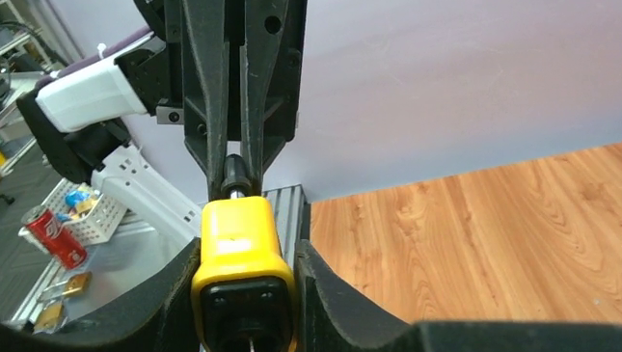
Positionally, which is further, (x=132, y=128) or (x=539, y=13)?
(x=132, y=128)

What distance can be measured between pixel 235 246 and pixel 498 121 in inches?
28.87

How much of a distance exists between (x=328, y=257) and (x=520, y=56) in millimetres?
437

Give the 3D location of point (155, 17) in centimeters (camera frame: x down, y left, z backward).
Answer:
(-11.1, 10.9, -28.5)

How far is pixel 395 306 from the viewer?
1.899 ft

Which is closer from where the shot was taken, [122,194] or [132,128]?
[122,194]

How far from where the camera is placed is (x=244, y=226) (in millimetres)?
123

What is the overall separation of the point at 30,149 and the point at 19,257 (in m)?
2.03

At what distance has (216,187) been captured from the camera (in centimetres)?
15.7

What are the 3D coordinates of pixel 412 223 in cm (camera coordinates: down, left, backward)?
(7.8, -16.4, -69.7)

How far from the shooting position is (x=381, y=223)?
715mm

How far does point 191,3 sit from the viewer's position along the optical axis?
7.11 inches

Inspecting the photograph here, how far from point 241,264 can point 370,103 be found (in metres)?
0.66

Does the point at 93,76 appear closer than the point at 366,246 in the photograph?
Yes

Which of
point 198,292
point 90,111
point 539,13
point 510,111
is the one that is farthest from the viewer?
point 510,111

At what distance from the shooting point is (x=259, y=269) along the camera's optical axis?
0.11 meters

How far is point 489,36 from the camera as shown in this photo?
672mm

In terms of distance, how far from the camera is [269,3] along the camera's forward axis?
185 mm

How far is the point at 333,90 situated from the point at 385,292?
0.35 metres

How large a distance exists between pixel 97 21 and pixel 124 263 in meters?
0.46

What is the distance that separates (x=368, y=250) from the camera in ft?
2.21

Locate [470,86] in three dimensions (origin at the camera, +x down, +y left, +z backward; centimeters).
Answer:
(-14.7, -26.0, -71.9)

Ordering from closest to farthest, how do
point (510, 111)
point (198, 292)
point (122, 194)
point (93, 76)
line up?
point (198, 292)
point (93, 76)
point (122, 194)
point (510, 111)
